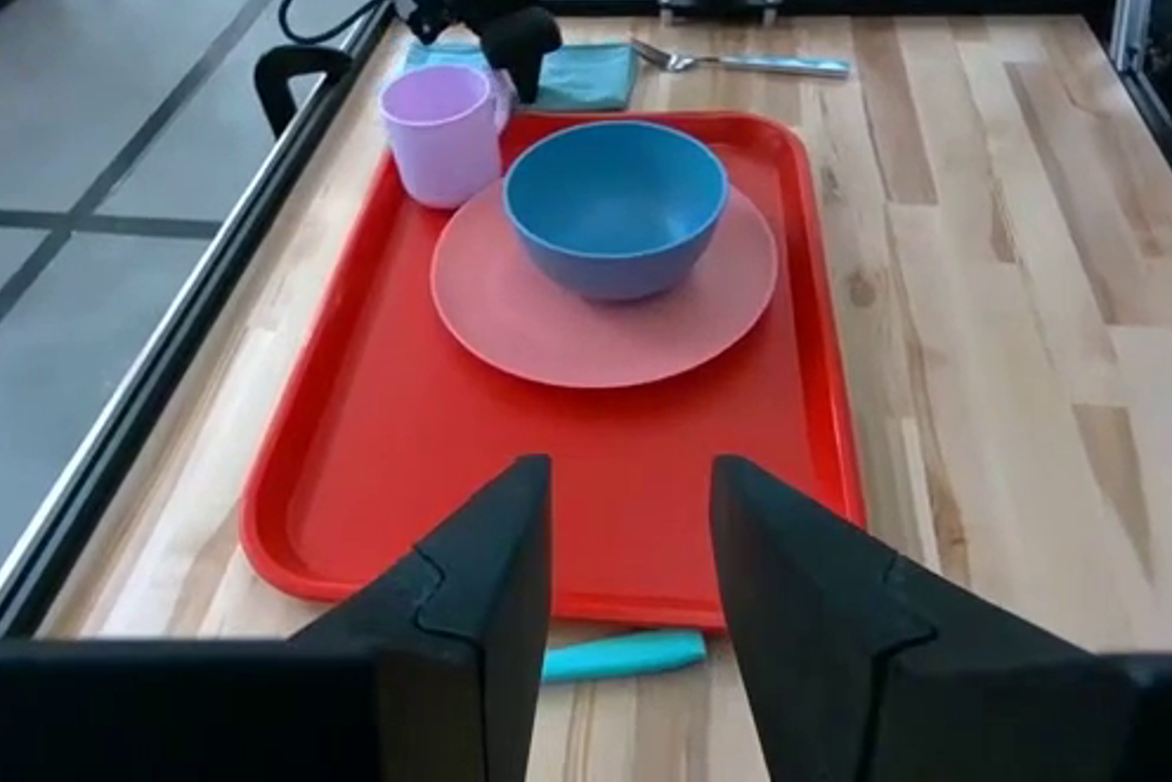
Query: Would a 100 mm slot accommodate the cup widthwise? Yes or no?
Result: Yes.
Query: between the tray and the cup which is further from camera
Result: The cup is more distant.
